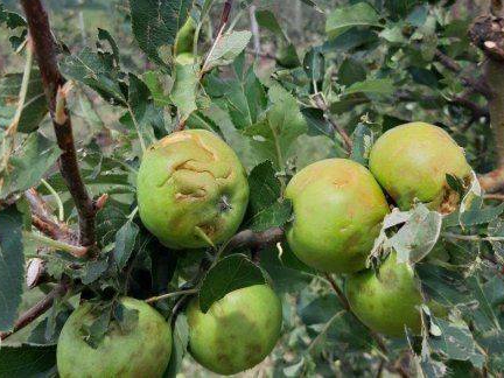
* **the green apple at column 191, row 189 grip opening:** 69 millimeters
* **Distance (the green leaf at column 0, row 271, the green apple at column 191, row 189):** 135 millimeters
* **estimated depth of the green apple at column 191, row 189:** 555 millimeters
